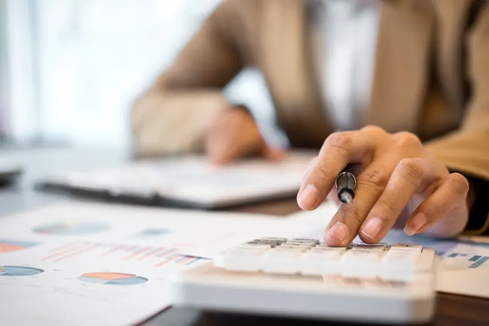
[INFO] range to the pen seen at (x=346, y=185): 0.481m
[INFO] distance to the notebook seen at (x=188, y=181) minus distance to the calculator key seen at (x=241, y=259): 0.358m
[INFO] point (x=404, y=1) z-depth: 1.016m
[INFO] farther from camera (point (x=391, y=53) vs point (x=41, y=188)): point (x=391, y=53)
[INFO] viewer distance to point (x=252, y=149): 1.019m
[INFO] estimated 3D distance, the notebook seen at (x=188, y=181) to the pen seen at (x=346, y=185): 0.299m
